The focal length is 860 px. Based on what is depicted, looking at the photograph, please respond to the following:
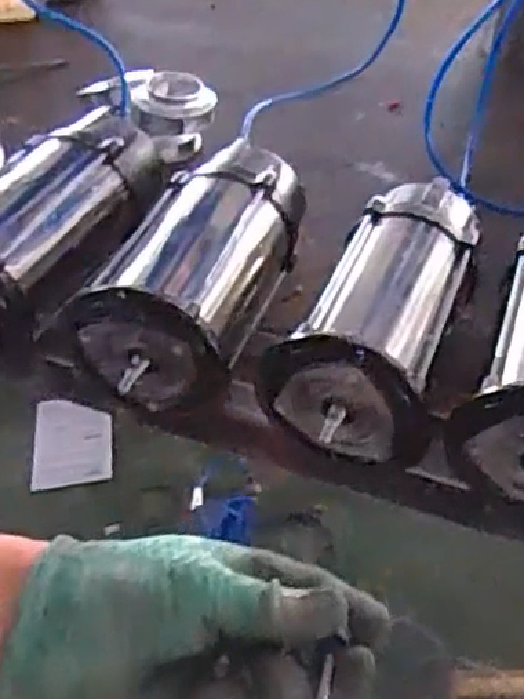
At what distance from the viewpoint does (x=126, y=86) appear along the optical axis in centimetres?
104.0

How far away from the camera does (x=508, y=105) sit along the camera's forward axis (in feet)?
3.711

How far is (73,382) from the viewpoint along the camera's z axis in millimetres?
802

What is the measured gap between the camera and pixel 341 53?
4.097ft

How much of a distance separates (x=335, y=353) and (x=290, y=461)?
0.509 ft

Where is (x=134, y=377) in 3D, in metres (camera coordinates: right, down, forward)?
(-0.100, 0.018, 0.726)

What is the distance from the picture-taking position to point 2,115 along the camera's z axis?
3.933ft

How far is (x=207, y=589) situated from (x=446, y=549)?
50.14 inches

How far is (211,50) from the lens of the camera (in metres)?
1.265

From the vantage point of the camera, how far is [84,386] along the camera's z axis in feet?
2.628

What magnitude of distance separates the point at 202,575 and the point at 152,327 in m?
0.338

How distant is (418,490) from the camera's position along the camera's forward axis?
2.391ft

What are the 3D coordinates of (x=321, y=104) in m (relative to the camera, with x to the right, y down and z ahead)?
(0.074, -0.307, 1.043)

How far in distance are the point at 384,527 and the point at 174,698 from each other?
126.5 centimetres

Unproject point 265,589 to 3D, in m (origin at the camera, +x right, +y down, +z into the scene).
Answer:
(0.003, 0.100, 0.394)

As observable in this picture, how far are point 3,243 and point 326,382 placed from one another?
319mm

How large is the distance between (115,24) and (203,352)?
2.701ft

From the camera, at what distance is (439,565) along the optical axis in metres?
1.580
